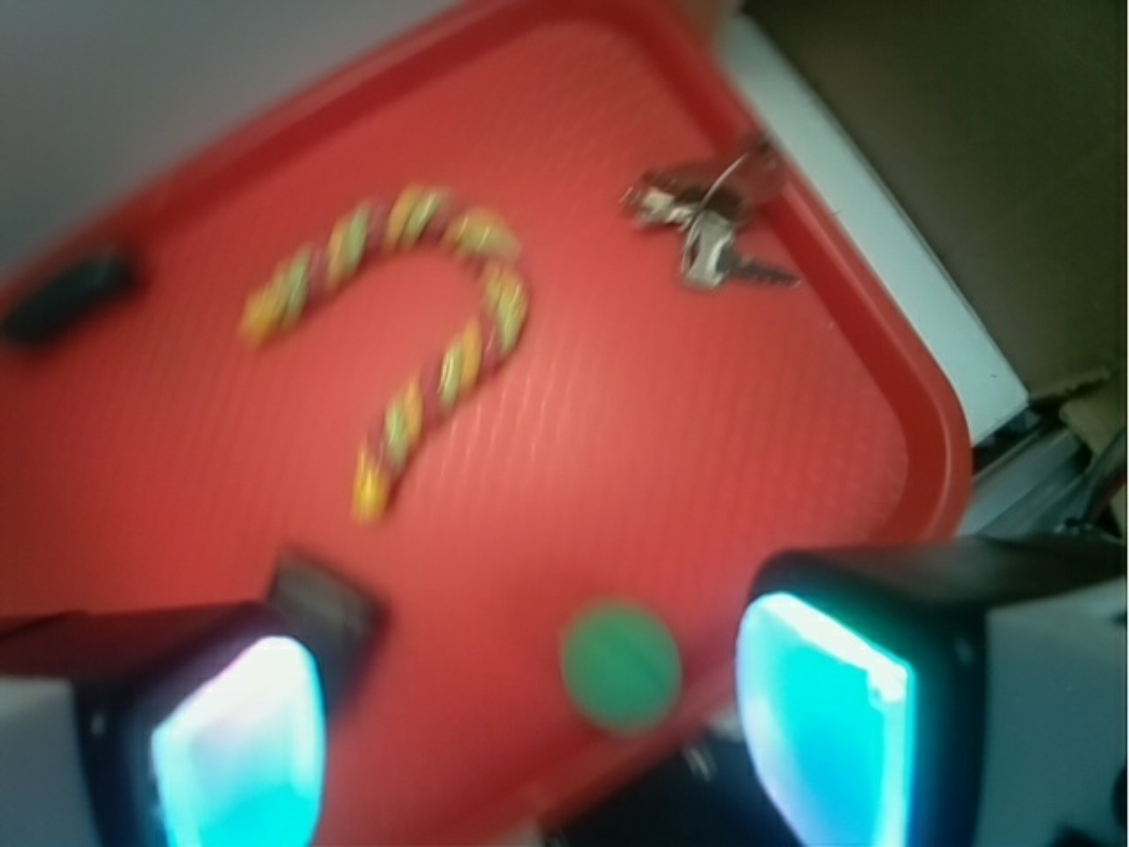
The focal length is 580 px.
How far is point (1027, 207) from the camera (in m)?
0.20
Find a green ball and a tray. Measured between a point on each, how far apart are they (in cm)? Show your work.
Green ball: at (621, 666), depth ≈ 18.2 cm
Tray: at (672, 433), depth ≈ 23.2 cm
Offset across the image ≈ 7.8 cm
Depth offset = 23.2 - 18.2 = 5.0 cm
Straight-line distance = √(offset across the image² + depth offset²) = √(7.8² + 5.0²) = 9.3 cm
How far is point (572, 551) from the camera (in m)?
0.23
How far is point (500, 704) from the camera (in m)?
0.22
